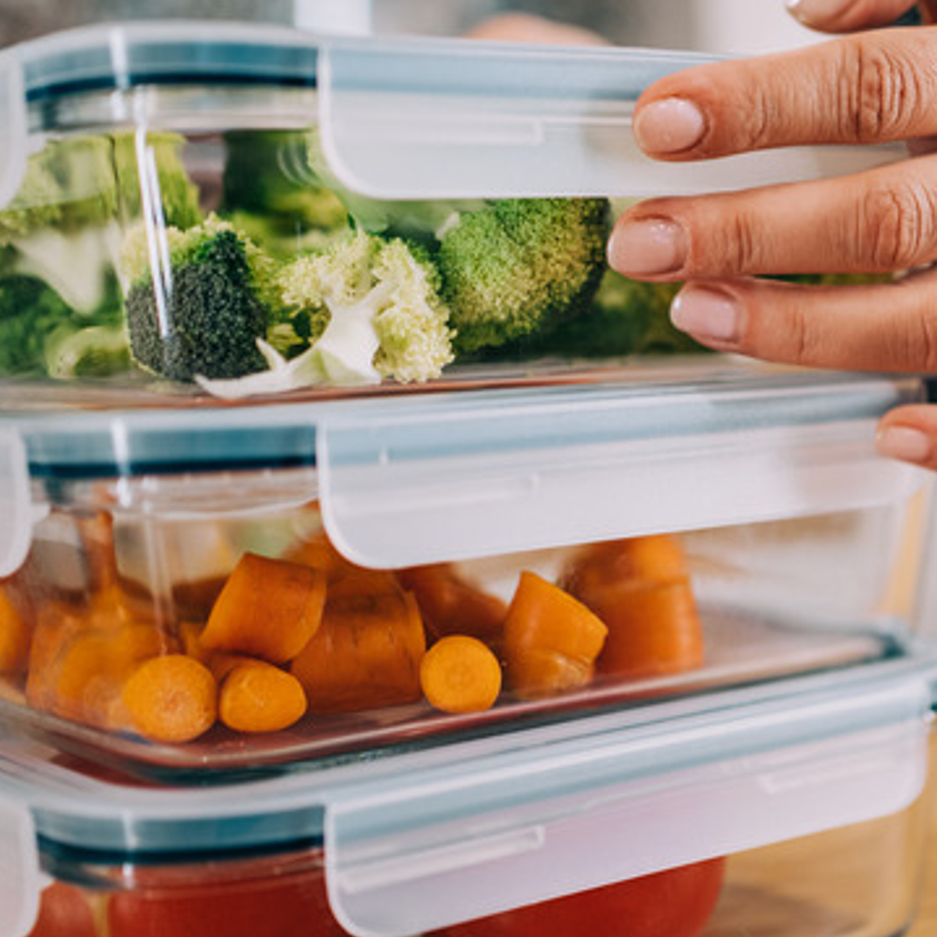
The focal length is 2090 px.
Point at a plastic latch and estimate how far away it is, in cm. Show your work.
Pixel: (591, 489)
Edges: (319, 505), (914, 468)
Span in pixels = √((914 - 319)² + (505 - 468)²) = 596 px
Real span ≈ 11.4 cm
Distance from the camera = focal length · real span / span in pixels = 2090 · 11.4 / 596 = 40.0 cm
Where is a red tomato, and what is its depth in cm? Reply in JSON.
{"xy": [585, 935], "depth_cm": 40.6}
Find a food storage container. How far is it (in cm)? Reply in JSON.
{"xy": [392, 554], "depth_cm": 37.8}
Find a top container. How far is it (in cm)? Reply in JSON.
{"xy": [283, 212], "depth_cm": 37.4}
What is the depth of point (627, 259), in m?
0.404
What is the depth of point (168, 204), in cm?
36.4
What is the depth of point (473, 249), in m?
0.386
